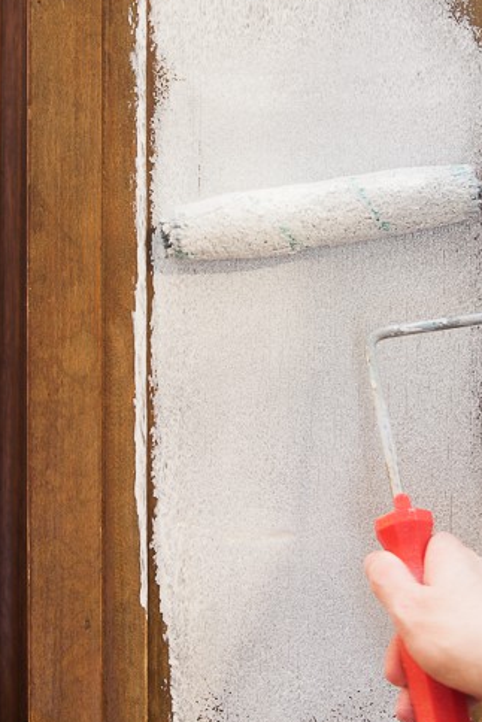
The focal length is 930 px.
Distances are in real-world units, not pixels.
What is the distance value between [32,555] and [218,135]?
26cm

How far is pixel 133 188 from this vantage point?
0.54 meters

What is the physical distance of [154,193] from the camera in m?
0.55

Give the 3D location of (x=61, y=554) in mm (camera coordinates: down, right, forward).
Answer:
(104, -97, 538)

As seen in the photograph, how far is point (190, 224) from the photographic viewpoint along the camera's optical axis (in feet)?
1.74

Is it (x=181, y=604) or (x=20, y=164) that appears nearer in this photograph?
(x=181, y=604)

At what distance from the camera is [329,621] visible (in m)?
0.57

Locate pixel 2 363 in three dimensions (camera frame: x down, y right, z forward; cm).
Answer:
(0, -34, 136)

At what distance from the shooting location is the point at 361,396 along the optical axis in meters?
0.56

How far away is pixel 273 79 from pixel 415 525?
0.88 ft

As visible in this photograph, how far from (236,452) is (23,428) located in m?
0.87

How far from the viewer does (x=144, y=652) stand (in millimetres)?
561

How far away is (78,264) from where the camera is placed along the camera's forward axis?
0.52 meters

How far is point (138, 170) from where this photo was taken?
0.54 meters

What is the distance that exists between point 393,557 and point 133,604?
163 millimetres

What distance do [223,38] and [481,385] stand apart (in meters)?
0.26

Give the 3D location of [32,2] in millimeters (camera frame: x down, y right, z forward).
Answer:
(-203, -119, 518)

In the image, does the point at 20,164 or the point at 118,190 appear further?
the point at 20,164

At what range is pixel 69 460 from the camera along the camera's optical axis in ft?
1.75

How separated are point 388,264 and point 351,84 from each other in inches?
4.4

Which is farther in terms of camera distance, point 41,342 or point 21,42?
point 21,42
